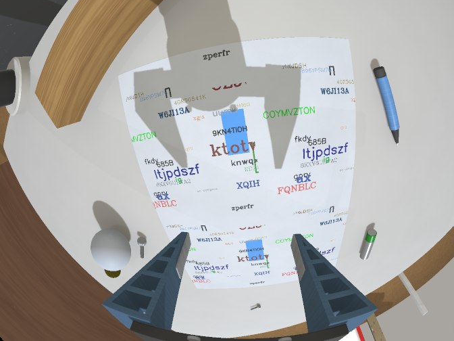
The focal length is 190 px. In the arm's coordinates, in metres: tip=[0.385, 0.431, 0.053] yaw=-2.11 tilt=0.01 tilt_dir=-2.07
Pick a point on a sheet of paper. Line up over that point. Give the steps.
Sheet of paper: pixel (247, 152)
Going straight down, the gripper lands at: (241, 202)
Gap right in the image ~ 0.005 m
Gap up in the image ~ 0.051 m
Image right, in the arm's axes = (cos(yaw), sin(yaw)) = (cos(-2.11), sin(-2.11)) = (-0.513, -0.858)
Image up, in the arm's axes = (-sin(yaw), cos(yaw)) = (0.858, -0.513)
Move = gap right * image right + gap up * image up = 0.005 * (-0.513, -0.858) + 0.051 * (0.858, -0.513) = (0.041, -0.030) m
New position = tip + move = (0.385, 0.431) + (0.041, -0.030) = (0.426, 0.401) m
Length of the move = sqrt(0.041**2 + (-0.030)**2) = 0.051 m
Lined up to begin with (within 0.02 m)? 0.051 >= 0.02, so no
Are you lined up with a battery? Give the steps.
Battery: pixel (368, 243)
Going straight down, the gripper lands at: (241, 202)
Gap right in the image ~ 0.167 m
Gap up in the image ~ -0.068 m
Image right, in the arm's axes = (cos(yaw), sin(yaw)) = (cos(-2.11), sin(-2.11)) = (-0.513, -0.858)
Image up, in the arm's axes = (-sin(yaw), cos(yaw)) = (0.858, -0.513)
Move = gap right * image right + gap up * image up = 0.167 * (-0.513, -0.858) + (-0.068) * (0.858, -0.513) = (-0.144, -0.108) m
New position = tip + move = (0.385, 0.431) + (-0.144, -0.108) = (0.241, 0.323) m
Length of the move = sqrt((-0.144)**2 + (-0.108)**2) = 0.180 m
Lined up (within 0.02 m)? 0.180 >= 0.02, so no
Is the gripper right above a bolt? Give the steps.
Bolt: pixel (142, 242)
Going straight down, the gripper lands at: (241, 202)
Gap right in the image ~ -0.120 m
Gap up in the image ~ -0.062 m
Image right, in the arm's axes = (cos(yaw), sin(yaw)) = (cos(-2.11), sin(-2.11)) = (-0.513, -0.858)
Image up, in the arm's axes = (-sin(yaw), cos(yaw)) = (0.858, -0.513)
Move = gap right * image right + gap up * image up = -0.120 * (-0.513, -0.858) + (-0.062) * (0.858, -0.513) = (0.008, 0.135) m
New position = tip + move = (0.385, 0.431) + (0.008, 0.135) = (0.393, 0.566) m
Length of the move = sqrt(0.008**2 + 0.135**2) = 0.135 m
Lined up (within 0.02 m)? 0.135 >= 0.02, so no
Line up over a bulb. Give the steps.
Bulb: pixel (111, 251)
Going straight down, the gripper lands at: (241, 202)
Gap right in the image ~ -0.146 m
Gap up in the image ~ -0.052 m
Image right, in the arm's axes = (cos(yaw), sin(yaw)) = (cos(-2.11), sin(-2.11)) = (-0.513, -0.858)
Image up, in the arm's axes = (-sin(yaw), cos(yaw)) = (0.858, -0.513)
Move = gap right * image right + gap up * image up = -0.146 * (-0.513, -0.858) + (-0.052) * (0.858, -0.513) = (0.030, 0.152) m
New position = tip + move = (0.385, 0.431) + (0.030, 0.152) = (0.415, 0.583) m
Length of the move = sqrt(0.030**2 + 0.152**2) = 0.155 m
Lined up to begin with (within 0.02 m)? 0.155 >= 0.02, so no
